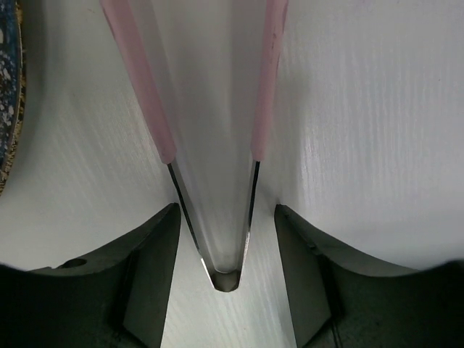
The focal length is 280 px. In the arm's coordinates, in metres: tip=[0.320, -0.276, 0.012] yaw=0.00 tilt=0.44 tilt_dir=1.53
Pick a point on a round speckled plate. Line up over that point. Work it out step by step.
Round speckled plate: at (11, 52)
Where the gripper would land: (229, 212)
Offset right in the picture: about -0.078 m
Offset up in the picture: about 0.078 m
Picture right, in the arm's axes = (cos(yaw), sin(yaw)) = (cos(0.00), sin(0.00)) = (1.000, 0.000)
Picture up, in the arm's axes = (-sin(yaw), cos(yaw)) = (0.000, 1.000)
Move = offset right * picture right + offset up * picture up = -0.078 * (1.000, 0.000) + 0.078 * (0.000, 1.000) = (-0.078, 0.078) m
New position = tip + move = (0.320, -0.276) + (-0.078, 0.078) = (0.242, -0.198) m
Length of the move = sqrt((-0.078)^2 + 0.078^2) = 0.110 m
Already lined up (within 0.02 m)? 0.110 >= 0.02, so no
